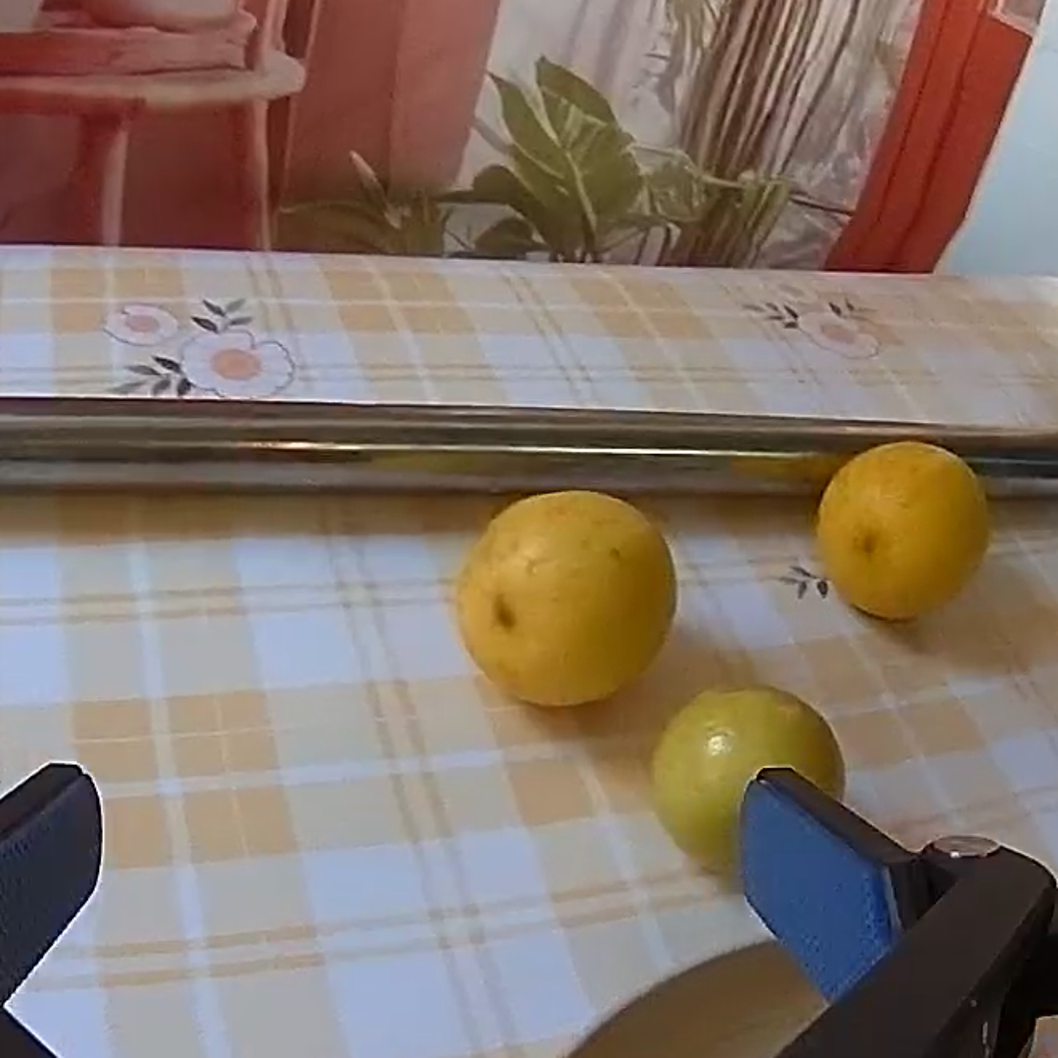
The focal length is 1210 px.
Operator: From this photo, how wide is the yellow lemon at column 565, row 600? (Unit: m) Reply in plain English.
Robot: Width-wise, the yellow lemon at column 565, row 600 comes in at 0.055m.
